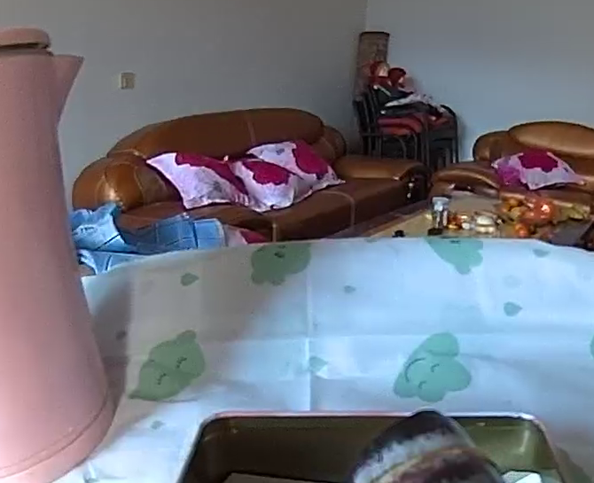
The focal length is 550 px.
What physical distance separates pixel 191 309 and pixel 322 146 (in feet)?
11.262

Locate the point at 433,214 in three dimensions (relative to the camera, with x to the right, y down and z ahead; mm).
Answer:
(495, -107, 1951)

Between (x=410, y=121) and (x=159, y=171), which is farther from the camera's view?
(x=410, y=121)

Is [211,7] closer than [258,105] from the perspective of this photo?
Yes

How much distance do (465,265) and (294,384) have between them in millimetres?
156

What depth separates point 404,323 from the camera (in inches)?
14.37

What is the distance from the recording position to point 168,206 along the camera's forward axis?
2.336m

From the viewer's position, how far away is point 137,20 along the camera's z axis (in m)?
2.750

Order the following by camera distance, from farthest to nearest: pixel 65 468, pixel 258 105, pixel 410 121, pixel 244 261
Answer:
1. pixel 410 121
2. pixel 258 105
3. pixel 244 261
4. pixel 65 468

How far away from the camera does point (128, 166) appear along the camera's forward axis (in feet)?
8.188

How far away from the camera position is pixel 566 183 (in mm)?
3165

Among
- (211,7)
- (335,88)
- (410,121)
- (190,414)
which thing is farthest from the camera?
(335,88)

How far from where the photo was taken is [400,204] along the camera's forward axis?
10.970ft

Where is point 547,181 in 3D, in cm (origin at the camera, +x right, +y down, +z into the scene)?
(154.4, -43.6, 317.4)

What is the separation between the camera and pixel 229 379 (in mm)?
344

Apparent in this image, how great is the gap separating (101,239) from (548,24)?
12.457 ft

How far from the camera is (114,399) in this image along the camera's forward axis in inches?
13.19

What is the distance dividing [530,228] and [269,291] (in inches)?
70.40

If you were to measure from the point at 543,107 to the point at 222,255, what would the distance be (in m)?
4.111

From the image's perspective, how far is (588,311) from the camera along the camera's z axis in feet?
1.192

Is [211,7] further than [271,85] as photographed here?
No

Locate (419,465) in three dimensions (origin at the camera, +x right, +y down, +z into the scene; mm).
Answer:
(25, 47, 105)

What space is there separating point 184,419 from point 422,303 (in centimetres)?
18.2
